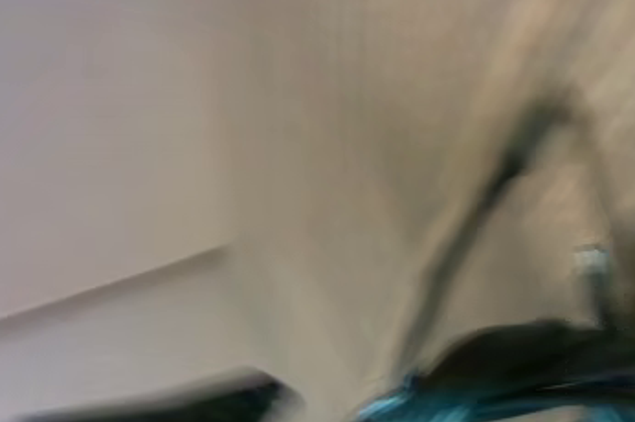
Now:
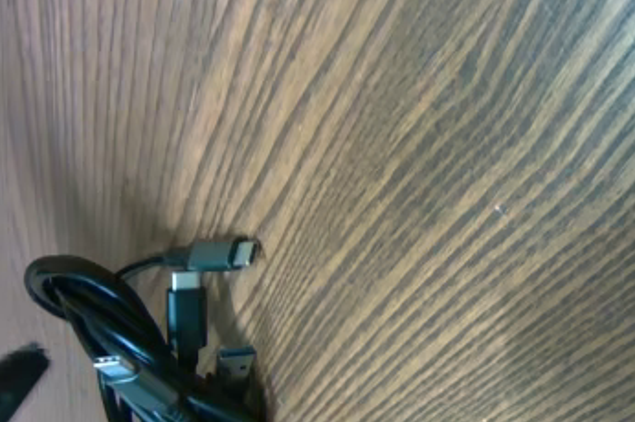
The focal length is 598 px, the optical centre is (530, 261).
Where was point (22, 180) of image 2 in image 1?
[317, 110]
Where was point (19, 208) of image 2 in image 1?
[311, 135]
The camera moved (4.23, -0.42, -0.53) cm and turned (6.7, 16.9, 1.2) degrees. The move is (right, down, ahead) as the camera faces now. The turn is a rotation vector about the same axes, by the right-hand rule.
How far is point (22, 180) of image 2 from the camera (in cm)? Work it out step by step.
Same point in image 1: (317, 110)
Lens distortion: too large to triangulate
Estimated depth ≈ 30.6 cm
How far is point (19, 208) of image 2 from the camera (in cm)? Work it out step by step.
Same point in image 1: (311, 135)
Lens distortion: too large to triangulate
Estimated depth ≈ 32.6 cm
